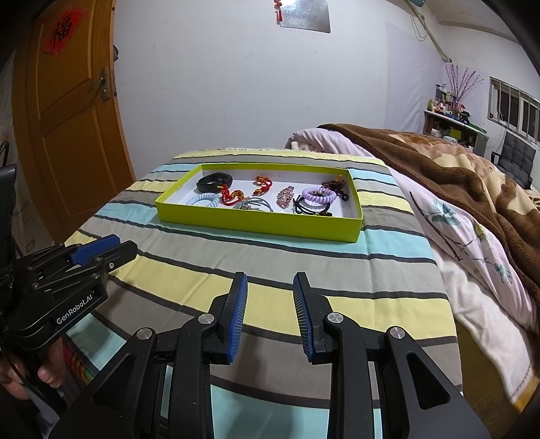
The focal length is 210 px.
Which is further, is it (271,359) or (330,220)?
(330,220)

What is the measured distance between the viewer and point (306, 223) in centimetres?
22.9

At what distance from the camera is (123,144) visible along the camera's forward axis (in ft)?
2.710

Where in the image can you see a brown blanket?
(456, 169)

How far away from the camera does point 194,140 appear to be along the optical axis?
126.6 cm

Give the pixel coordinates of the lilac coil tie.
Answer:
[319, 195]

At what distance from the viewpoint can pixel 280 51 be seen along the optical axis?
102.8cm

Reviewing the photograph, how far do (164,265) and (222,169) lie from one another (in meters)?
0.226

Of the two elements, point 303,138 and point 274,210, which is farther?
point 303,138

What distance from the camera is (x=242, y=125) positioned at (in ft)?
4.233

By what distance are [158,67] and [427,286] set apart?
1.563 m

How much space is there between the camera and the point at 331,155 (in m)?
0.480

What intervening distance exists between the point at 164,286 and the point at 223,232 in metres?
0.103

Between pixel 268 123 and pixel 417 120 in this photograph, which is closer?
pixel 268 123

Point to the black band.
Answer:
(214, 180)

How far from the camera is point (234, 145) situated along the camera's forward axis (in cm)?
135.7

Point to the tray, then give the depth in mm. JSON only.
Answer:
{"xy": [257, 226], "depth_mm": 248}

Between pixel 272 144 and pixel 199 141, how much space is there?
51.7 centimetres

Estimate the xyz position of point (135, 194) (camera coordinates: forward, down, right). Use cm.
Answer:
(36.7, -6.7, -27.8)

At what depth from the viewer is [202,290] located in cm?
19.0

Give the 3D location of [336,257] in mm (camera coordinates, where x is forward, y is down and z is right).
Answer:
(217, 34, 74)
